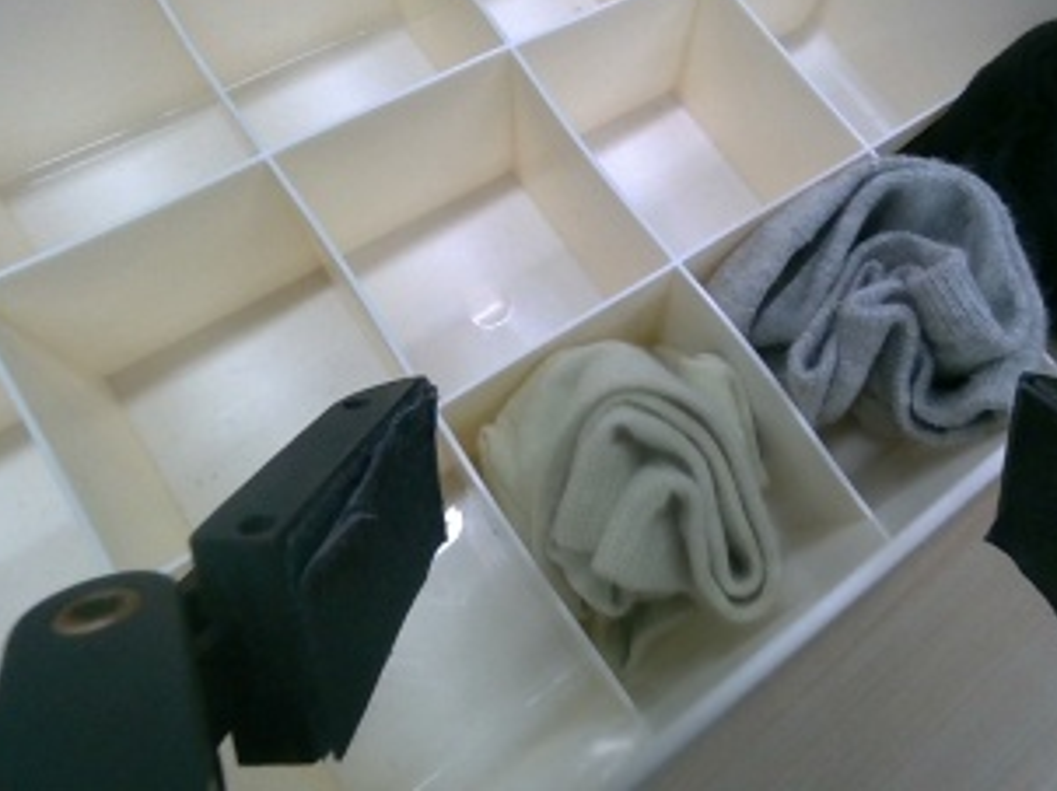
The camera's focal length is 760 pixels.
Would choosing the cream sock @ 649,484 be an error if the request was for whichever of the cream sock @ 649,484 and the grey sock @ 897,309 is further left in the image?

No.

From the camera's view, the grey sock @ 897,309 is not on which side of the cream sock @ 649,484: left or right?

Left.

